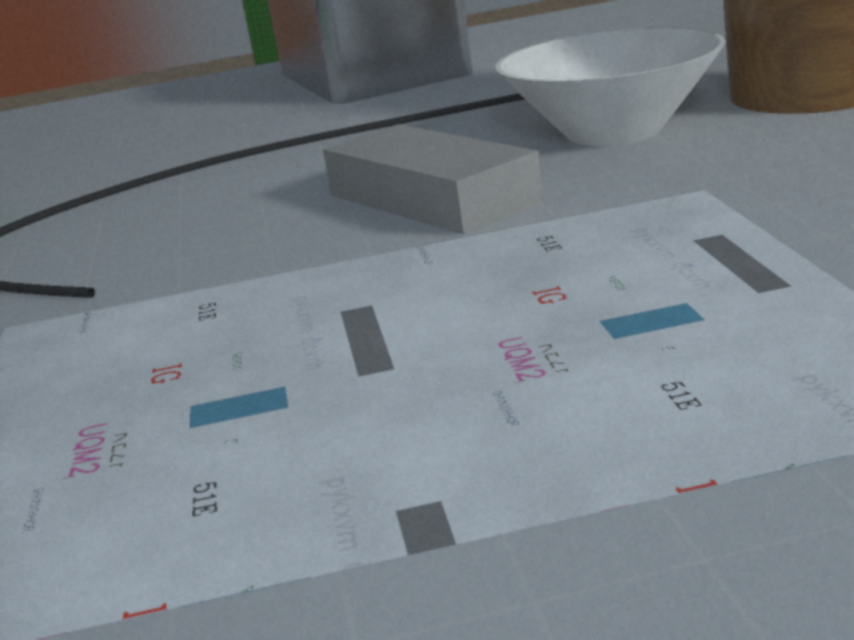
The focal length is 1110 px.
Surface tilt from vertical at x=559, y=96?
38 degrees
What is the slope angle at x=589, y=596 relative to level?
0 degrees
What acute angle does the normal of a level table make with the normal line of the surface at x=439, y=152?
0 degrees
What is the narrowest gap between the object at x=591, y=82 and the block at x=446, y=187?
4 cm
